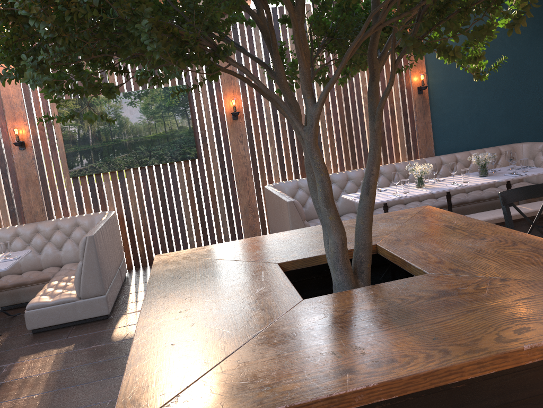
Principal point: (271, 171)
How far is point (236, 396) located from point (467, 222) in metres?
1.79

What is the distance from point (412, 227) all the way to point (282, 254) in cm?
75

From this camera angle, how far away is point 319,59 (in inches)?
111

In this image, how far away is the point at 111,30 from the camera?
5.55 feet

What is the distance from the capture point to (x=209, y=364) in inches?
54.6

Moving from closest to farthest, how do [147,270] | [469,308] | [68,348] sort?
1. [469,308]
2. [68,348]
3. [147,270]

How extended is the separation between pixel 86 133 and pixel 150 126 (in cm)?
81

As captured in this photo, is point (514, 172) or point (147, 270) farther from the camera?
point (147, 270)

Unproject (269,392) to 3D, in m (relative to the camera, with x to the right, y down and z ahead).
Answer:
(0.00, 0.56, 1.20)

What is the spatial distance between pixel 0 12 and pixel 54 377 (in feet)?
9.71

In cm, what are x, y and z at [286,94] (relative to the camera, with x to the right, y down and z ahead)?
(7, -36, 214)

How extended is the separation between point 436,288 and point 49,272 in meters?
5.05

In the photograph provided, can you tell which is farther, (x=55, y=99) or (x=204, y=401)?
(x=55, y=99)

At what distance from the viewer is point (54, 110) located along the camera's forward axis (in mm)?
6012

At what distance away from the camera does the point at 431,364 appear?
122 centimetres

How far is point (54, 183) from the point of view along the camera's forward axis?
19.9ft

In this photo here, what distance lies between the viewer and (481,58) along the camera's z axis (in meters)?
2.42

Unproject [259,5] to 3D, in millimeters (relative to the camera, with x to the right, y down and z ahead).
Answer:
(-54, -749, 2112)

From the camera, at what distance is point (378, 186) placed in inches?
260

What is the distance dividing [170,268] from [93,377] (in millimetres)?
1659

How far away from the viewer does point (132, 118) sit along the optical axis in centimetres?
613

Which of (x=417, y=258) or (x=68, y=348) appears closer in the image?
(x=417, y=258)

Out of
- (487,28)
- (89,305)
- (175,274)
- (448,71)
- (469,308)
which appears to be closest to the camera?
(469,308)
